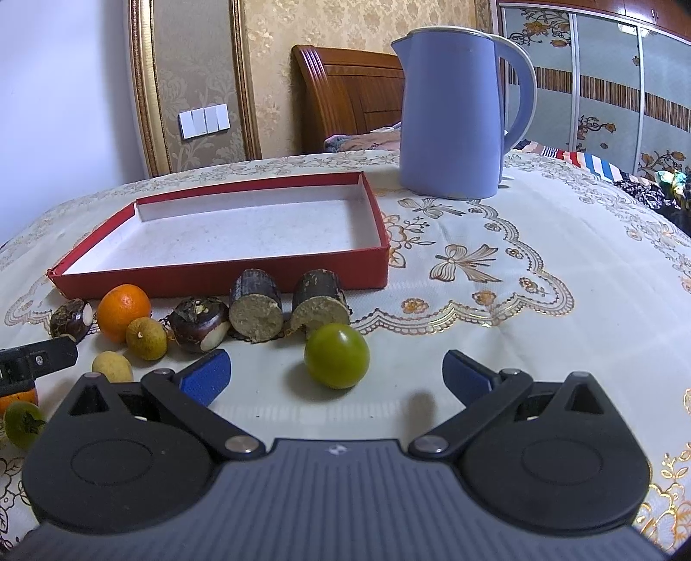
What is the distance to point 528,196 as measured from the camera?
39.1cm

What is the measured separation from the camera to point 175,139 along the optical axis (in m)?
0.851

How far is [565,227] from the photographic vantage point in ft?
1.001

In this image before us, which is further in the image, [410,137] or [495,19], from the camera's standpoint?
[495,19]

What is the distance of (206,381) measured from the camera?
106mm

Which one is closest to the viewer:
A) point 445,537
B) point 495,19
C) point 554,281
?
point 445,537

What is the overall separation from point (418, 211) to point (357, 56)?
4.108ft

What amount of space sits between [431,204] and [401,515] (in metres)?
0.360

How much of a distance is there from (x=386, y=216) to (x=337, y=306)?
0.189 metres

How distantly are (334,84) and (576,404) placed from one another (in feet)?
4.408

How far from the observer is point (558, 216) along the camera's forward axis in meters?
0.333

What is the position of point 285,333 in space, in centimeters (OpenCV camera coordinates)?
(-3.3, 3.7, 20.0)

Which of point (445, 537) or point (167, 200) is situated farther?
point (167, 200)

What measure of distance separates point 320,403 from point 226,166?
584 mm

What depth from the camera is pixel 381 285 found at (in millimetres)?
233

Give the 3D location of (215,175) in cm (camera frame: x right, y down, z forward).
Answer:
(-23.5, -19.2, 56.9)

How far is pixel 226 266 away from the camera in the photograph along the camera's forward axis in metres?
0.213

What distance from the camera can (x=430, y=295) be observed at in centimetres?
22.3

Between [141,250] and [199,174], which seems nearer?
[141,250]

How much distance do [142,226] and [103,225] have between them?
66 millimetres

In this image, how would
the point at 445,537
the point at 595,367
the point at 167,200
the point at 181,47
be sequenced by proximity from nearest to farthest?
the point at 445,537
the point at 595,367
the point at 167,200
the point at 181,47

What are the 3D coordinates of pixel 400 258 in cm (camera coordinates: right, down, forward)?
(5.3, -1.4, 27.0)

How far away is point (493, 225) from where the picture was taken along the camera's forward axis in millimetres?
310
